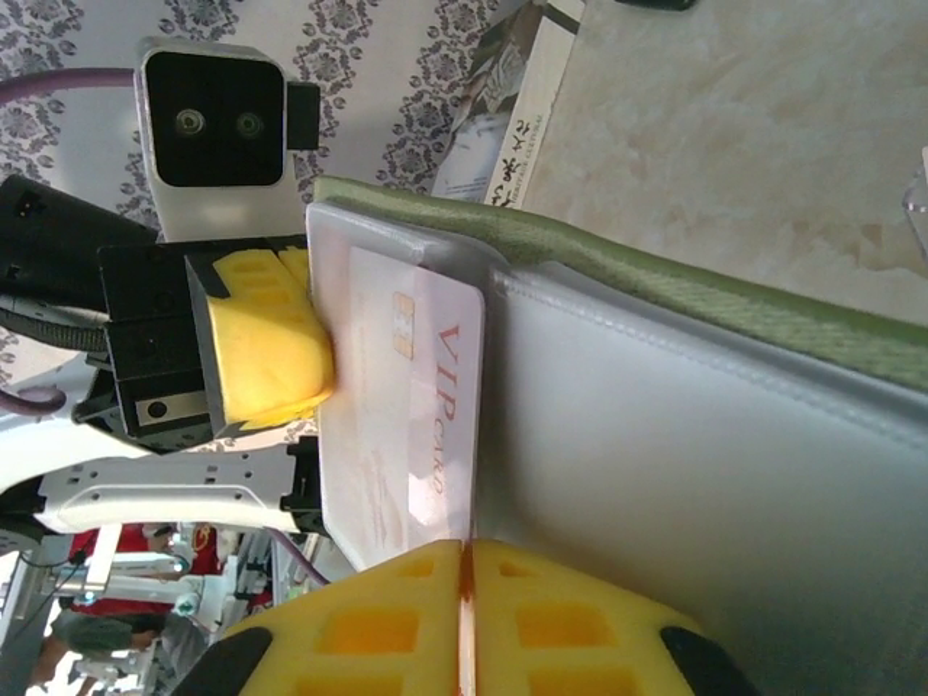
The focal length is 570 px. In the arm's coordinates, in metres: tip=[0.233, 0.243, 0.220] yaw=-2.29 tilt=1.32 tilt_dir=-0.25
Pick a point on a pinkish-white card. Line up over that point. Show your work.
Pinkish-white card: at (413, 421)
Spot straight below the gripper: right of the picture
Error right in the picture ≈ -0.007 m
Error up in the picture ≈ 0.029 m
Picture right, in the arm's axes = (cos(yaw), sin(yaw)) = (cos(-2.29), sin(-2.29)) = (-0.659, -0.752)
Picture up, in the arm's axes = (-sin(yaw), cos(yaw)) = (0.752, -0.659)
Move = error right * picture right + error up * picture up = -0.007 * (-0.659, -0.752) + 0.029 * (0.752, -0.659) = (0.026, -0.014) m
New position = tip + move = (0.233, 0.243) + (0.026, -0.014) = (0.259, 0.229) m
Length of the move = sqrt(0.026^2 + (-0.014)^2) = 0.030 m
Lined up already (within 0.02 m)? 0.030 >= 0.02, so no
